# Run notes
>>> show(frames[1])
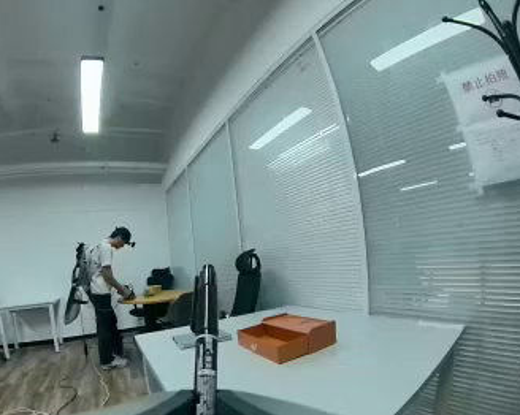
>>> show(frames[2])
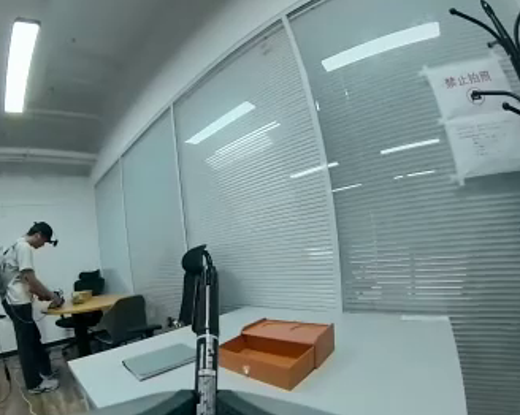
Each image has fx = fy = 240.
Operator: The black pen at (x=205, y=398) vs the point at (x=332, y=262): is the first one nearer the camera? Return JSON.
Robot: {"answer": true}
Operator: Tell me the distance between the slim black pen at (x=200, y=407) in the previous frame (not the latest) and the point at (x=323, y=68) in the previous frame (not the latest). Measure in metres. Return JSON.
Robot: {"answer_m": 1.68}
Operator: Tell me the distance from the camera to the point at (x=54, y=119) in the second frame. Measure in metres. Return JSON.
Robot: {"answer_m": 2.79}
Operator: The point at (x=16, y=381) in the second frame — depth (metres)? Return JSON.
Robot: {"answer_m": 1.18}
